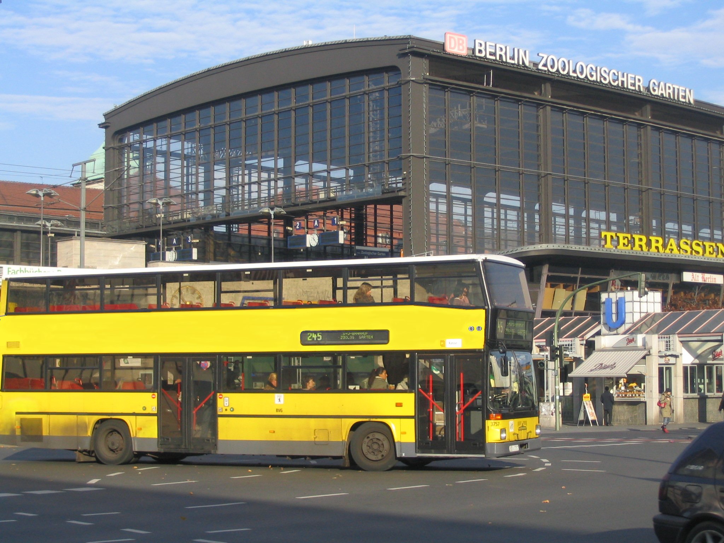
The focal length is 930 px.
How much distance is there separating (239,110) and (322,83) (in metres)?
7.46

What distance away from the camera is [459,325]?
58.7 ft

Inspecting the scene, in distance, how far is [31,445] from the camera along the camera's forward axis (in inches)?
803

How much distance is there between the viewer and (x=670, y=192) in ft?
208

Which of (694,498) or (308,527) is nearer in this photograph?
(694,498)

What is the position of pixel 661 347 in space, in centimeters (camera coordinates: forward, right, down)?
(4109, 1324, 335)

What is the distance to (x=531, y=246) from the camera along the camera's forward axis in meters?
54.5

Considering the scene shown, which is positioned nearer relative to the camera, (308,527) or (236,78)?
(308,527)

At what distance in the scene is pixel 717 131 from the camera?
6781cm

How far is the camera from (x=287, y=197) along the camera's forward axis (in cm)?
5734

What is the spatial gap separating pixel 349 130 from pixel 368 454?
38.3 metres

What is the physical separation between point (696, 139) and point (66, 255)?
44.4 metres

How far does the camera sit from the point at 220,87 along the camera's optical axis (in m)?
62.3

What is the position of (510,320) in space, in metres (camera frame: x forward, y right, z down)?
(18.28, 2.92, 0.96)

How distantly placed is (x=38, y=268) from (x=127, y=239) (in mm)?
30368

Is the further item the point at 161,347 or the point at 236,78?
the point at 236,78

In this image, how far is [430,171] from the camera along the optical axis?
5216 centimetres

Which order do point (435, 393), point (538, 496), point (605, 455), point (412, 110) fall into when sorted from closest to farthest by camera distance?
1. point (538, 496)
2. point (435, 393)
3. point (605, 455)
4. point (412, 110)

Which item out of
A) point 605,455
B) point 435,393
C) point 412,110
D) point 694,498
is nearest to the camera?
point 694,498

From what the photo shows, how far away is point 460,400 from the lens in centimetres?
1772

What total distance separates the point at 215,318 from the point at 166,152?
48.9 metres

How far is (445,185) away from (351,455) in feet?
118

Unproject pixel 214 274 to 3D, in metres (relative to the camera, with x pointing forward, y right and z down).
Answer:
(19.42, -3.08, 0.07)
